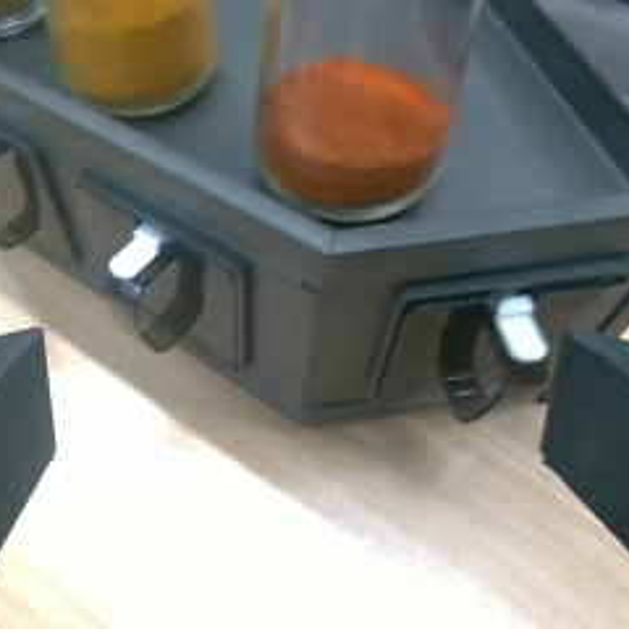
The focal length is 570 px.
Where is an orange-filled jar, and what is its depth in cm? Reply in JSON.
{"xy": [362, 64], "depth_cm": 15.0}
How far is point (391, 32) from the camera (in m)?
0.144
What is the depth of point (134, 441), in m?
0.265
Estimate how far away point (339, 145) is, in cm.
16.6
